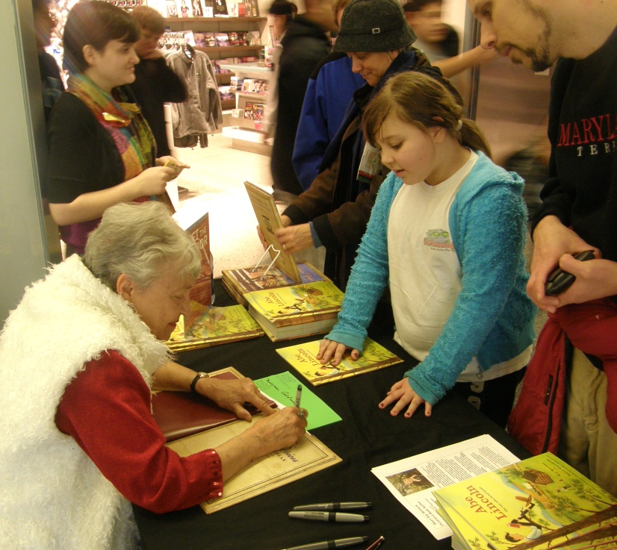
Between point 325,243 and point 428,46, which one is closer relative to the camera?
point 325,243

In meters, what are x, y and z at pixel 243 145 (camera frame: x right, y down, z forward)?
(-0.41, -0.80, 3.50)

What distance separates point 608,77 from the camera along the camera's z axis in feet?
3.50

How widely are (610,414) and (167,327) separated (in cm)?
97

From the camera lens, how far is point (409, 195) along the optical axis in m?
1.56

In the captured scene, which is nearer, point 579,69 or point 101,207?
point 579,69

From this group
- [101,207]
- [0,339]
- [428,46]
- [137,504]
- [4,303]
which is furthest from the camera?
[428,46]

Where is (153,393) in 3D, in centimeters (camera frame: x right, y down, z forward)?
(-39, 30, 140)

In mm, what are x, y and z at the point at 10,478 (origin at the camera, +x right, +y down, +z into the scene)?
(-579, 396, 1092)

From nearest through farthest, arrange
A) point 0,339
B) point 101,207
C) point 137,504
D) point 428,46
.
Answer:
point 137,504 < point 0,339 < point 101,207 < point 428,46

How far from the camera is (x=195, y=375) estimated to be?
142 centimetres

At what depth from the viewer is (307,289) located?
1.87 meters

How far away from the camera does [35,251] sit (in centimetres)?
248

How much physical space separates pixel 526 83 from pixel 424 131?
256cm

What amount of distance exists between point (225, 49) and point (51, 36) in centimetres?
118

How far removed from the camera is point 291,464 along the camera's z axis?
1.14m

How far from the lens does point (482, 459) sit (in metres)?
1.15

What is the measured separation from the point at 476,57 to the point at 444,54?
237mm

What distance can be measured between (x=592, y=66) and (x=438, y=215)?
488mm

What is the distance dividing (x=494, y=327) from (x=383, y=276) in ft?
1.20

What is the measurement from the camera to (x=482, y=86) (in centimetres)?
383

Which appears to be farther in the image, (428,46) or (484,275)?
(428,46)

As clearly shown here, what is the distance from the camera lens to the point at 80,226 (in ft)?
6.80
